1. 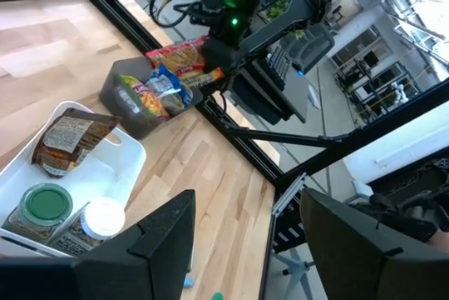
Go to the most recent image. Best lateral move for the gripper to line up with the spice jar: left.
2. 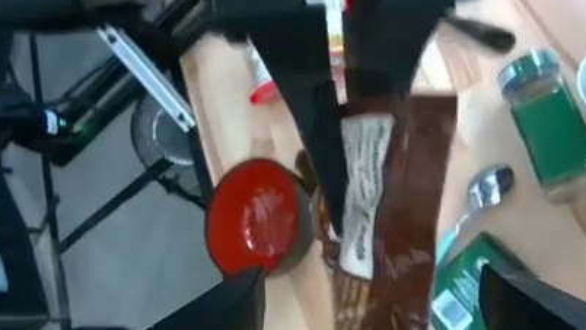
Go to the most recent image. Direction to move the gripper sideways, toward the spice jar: right.
